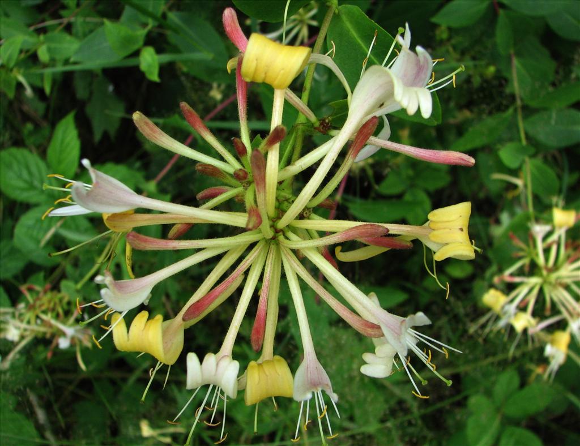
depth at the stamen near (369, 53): 18.4 centimeters.
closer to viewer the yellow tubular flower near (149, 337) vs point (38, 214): The yellow tubular flower near (149, 337).
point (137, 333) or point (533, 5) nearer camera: Point (137, 333).
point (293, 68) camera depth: 15.3 centimeters.
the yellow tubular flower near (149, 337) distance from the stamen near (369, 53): 8.1 centimeters.
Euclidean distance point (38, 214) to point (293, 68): 13.0 centimeters.
